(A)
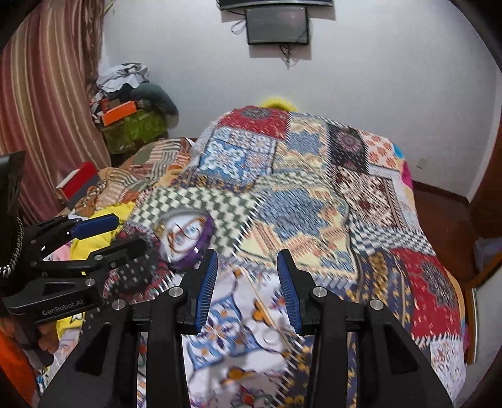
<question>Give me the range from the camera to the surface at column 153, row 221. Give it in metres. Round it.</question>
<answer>About 0.33 meters.</answer>
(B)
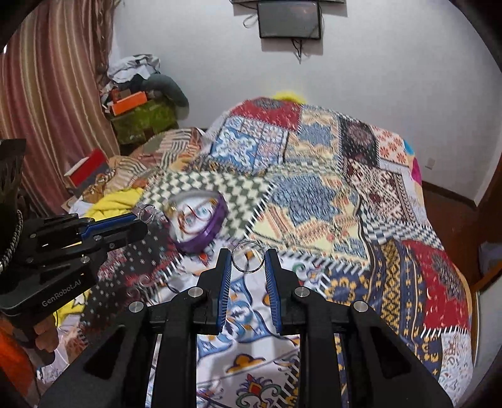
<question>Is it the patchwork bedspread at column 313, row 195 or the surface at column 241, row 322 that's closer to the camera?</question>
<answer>The surface at column 241, row 322.</answer>
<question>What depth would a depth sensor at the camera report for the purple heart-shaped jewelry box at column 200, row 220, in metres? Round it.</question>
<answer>About 0.28 meters.</answer>
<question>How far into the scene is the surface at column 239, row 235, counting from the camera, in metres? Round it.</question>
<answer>About 0.26 meters.</answer>
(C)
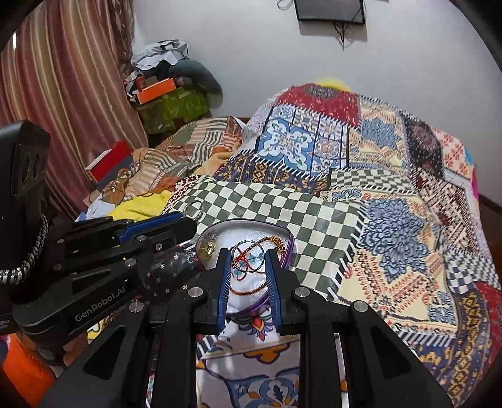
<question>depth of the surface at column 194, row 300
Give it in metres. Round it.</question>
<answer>About 0.07 meters.</answer>
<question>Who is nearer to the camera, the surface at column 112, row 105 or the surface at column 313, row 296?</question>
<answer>The surface at column 313, row 296.</answer>
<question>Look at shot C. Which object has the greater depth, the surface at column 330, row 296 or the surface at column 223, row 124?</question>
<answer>The surface at column 223, row 124.</answer>
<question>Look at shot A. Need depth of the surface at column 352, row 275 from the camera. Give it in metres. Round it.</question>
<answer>About 0.21 meters.</answer>
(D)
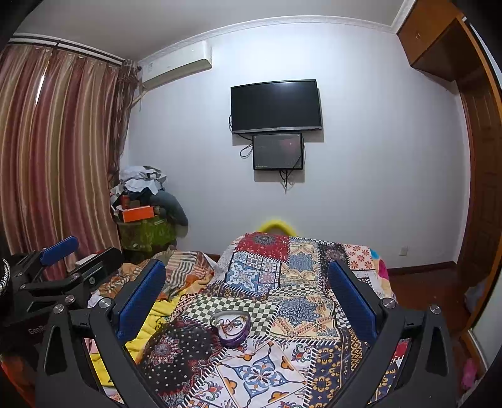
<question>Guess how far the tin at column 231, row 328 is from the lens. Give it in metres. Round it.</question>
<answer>About 0.40 meters.</answer>
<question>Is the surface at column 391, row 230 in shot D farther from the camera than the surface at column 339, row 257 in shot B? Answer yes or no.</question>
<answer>Yes.</answer>
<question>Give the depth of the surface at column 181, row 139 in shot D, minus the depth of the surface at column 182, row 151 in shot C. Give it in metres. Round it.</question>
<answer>0.90 meters.</answer>
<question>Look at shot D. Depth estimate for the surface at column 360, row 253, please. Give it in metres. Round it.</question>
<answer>About 0.78 meters.</answer>
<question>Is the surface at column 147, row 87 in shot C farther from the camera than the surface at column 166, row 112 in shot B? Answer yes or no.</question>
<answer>No.</answer>
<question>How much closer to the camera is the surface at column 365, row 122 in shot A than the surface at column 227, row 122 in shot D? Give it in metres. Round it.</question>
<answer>0.48 meters.</answer>
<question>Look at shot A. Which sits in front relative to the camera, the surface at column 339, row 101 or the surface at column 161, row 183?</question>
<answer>The surface at column 161, row 183.</answer>
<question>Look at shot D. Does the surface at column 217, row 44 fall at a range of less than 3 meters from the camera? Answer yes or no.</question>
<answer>Yes.</answer>
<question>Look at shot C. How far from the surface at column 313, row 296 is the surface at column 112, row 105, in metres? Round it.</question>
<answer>About 1.80 meters.</answer>
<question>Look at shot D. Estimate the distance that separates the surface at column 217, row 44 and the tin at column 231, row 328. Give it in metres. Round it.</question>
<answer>About 2.21 meters.</answer>
